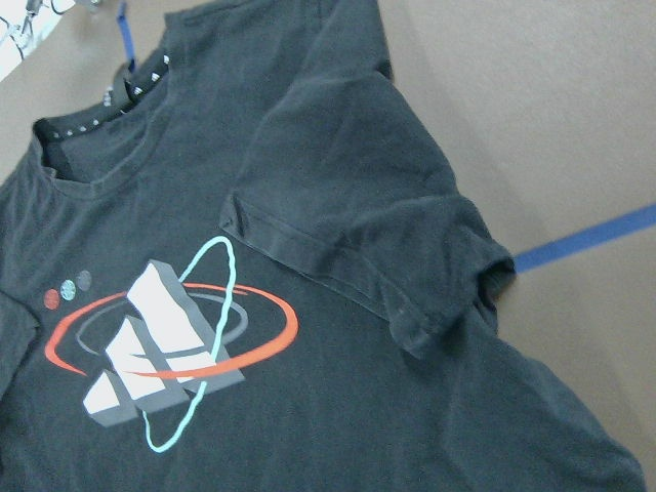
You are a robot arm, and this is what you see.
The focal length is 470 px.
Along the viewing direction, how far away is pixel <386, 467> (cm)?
26.3
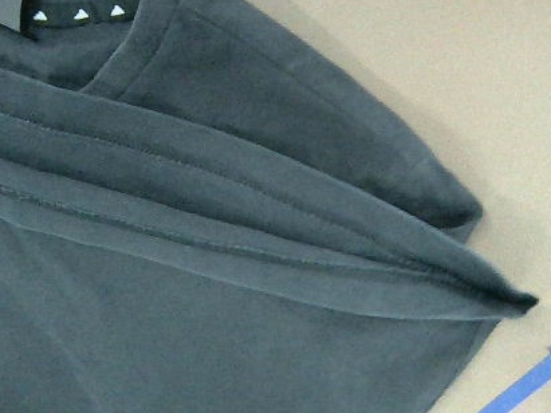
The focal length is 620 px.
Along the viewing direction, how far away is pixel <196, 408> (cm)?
33.1
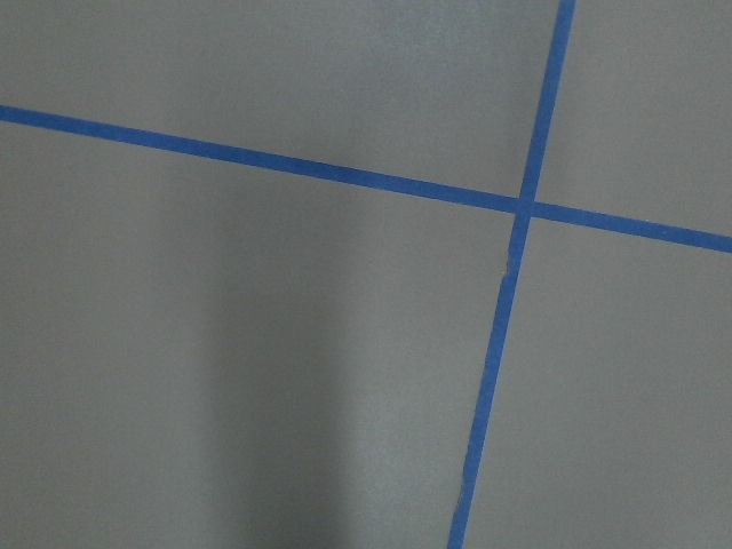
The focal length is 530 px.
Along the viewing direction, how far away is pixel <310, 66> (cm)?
33.8
